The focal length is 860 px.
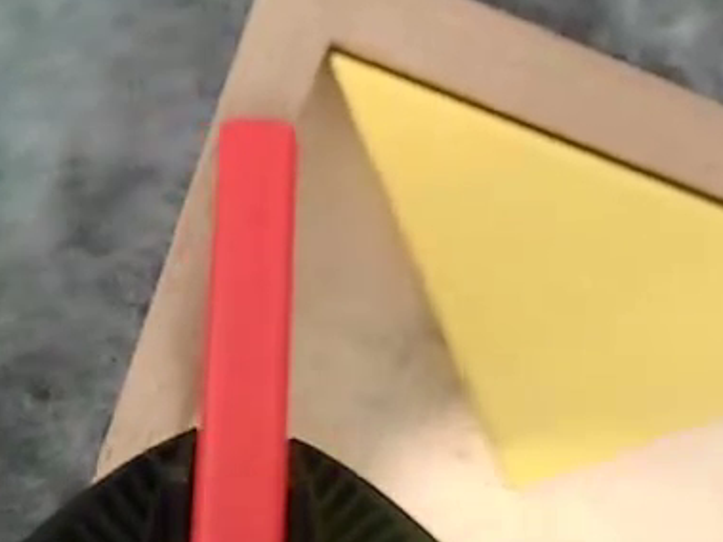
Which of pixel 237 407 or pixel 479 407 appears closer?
pixel 237 407

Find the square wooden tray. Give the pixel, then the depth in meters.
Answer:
(527, 79), 0.113 meters

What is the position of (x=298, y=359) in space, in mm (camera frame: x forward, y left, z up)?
(138, 10, -14)

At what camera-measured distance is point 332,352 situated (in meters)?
0.14

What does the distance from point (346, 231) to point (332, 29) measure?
1.23 inches

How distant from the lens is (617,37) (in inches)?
4.70

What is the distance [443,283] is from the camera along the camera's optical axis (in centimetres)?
12.7

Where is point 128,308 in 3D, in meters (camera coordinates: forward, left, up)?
(0.132, 0.036, -0.006)

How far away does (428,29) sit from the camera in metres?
0.11

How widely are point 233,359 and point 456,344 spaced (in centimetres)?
4.1

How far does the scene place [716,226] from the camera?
123 millimetres

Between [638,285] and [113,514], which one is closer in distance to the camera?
[113,514]

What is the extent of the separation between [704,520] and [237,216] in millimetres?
100

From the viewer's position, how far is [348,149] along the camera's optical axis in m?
0.12

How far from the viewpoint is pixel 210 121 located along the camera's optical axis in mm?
120

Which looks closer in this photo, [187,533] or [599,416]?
[187,533]

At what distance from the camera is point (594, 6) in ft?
0.39

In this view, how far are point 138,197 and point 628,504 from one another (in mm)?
96
